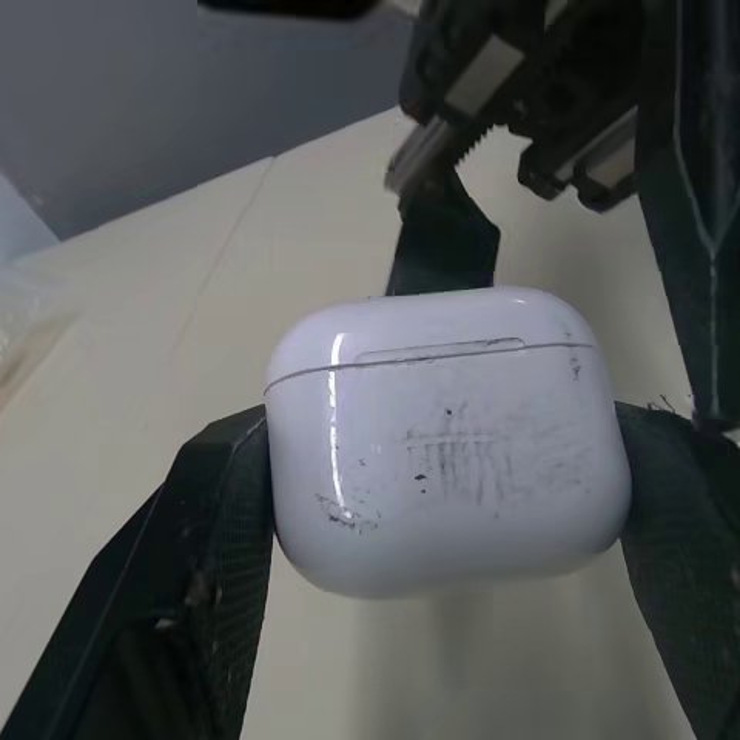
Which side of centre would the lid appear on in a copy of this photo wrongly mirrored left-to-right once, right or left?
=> Left
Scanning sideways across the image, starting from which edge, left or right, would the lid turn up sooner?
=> Right
